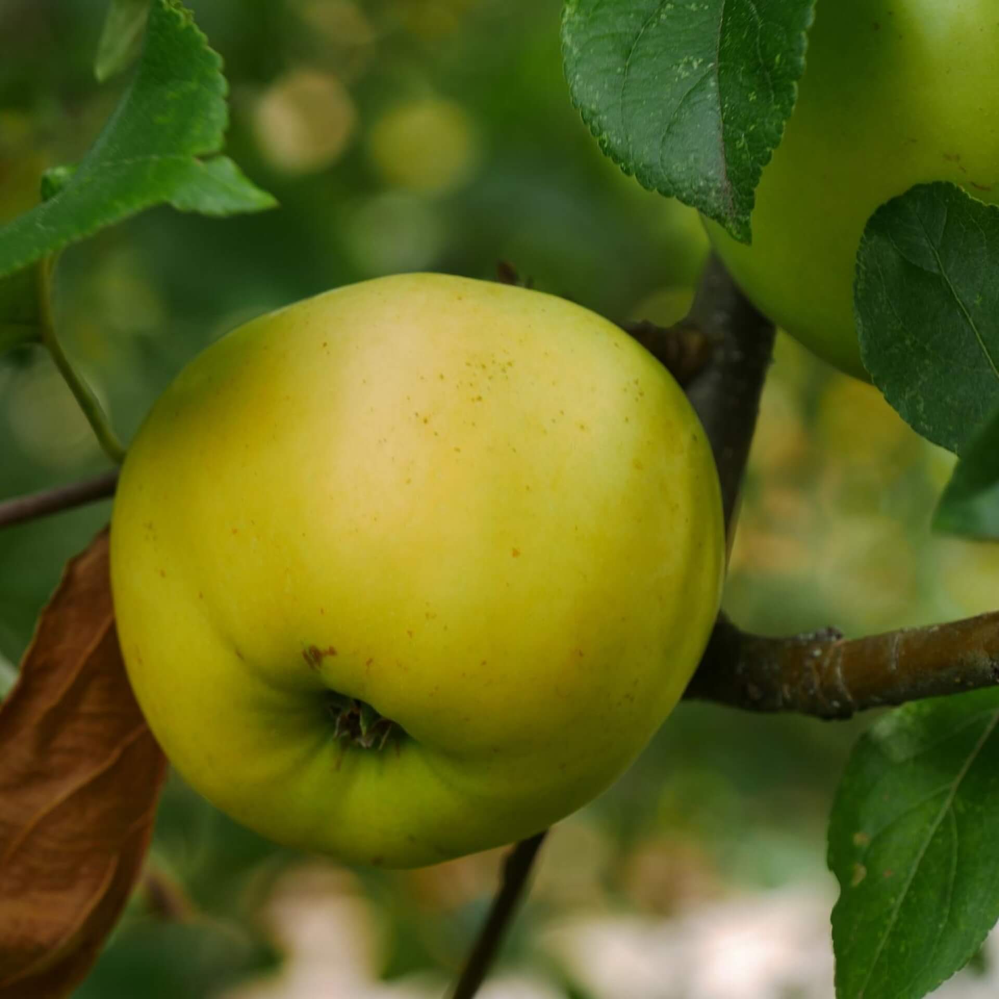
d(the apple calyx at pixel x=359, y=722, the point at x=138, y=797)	5.0 centimetres.
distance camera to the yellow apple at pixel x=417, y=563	22.8 centimetres.
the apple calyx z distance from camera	25.6 centimetres.
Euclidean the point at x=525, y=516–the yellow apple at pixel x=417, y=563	1.4 centimetres.
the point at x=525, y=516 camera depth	23.1 centimetres.
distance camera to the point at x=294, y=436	23.5 centimetres.
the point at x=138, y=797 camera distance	28.8 centimetres.
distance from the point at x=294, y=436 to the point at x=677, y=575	5.1 centimetres.
